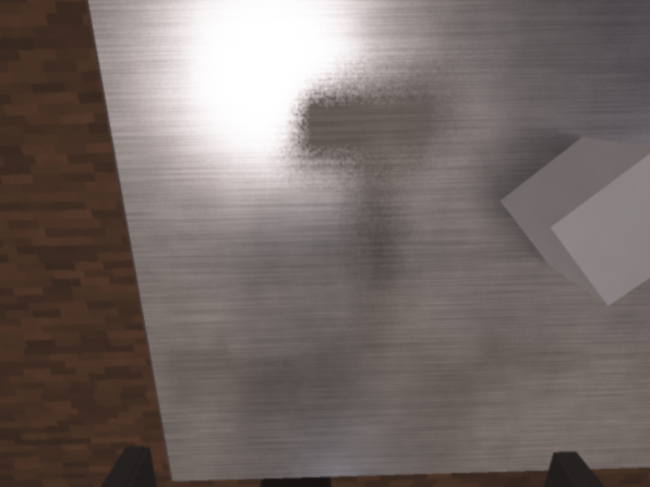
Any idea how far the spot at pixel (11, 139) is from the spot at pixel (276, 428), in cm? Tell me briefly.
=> It's about 119.5 cm.
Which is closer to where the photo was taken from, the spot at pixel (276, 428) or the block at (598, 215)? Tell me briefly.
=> The block at (598, 215) is the nearer one.
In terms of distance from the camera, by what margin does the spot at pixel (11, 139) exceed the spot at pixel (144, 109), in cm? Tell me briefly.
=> by 89.3 cm
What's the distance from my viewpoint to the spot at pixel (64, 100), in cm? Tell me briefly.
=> I'd say 103.3 cm.
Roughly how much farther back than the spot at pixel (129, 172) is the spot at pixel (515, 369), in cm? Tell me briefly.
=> Around 3.7 cm, I think.
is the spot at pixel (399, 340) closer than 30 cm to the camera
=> yes
